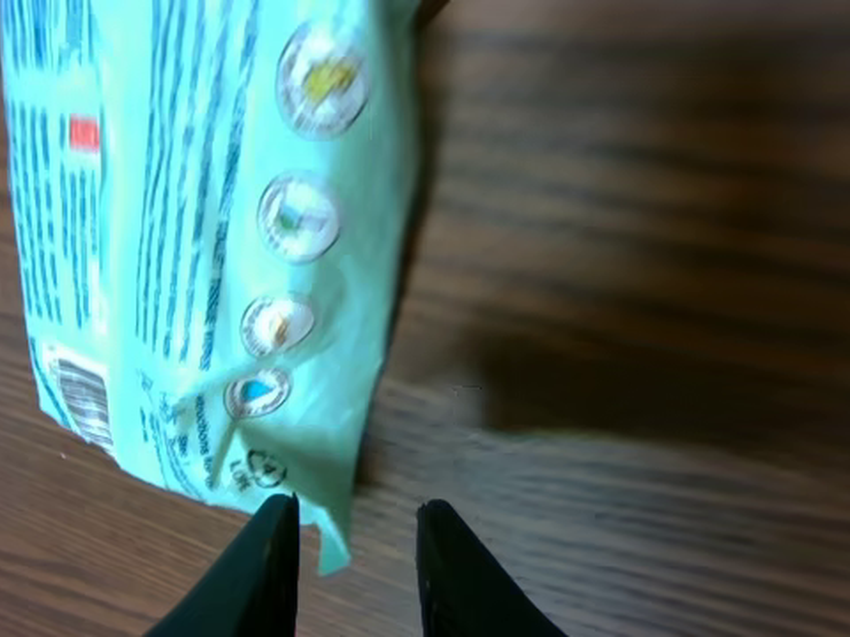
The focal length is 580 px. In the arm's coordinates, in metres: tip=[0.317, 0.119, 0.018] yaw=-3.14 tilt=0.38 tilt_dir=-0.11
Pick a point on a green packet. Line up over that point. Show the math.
Green packet: at (213, 115)
Where the gripper would land: (409, 445)
Error right in the picture ≈ -0.028 m
Error up in the picture ≈ 0.064 m
Picture right, in the arm's axes = (cos(yaw), sin(yaw)) = (cos(-3.14), sin(-3.14)) = (-1.000, -0.002)
Picture up, in the arm's axes = (-sin(yaw), cos(yaw)) = (0.002, -1.000)
Move = error right * picture right + error up * picture up = -0.028 * (-1.000, -0.002) + 0.064 * (0.002, -1.000) = (0.028, -0.064) m
New position = tip + move = (0.317, 0.119) + (0.028, -0.064) = (0.345, 0.055) m
Distance to move = sqrt(0.028^2 + (-0.064)^2) = 0.070 m
Lined up before the move (within 0.02 m)? 0.070 >= 0.02, so no
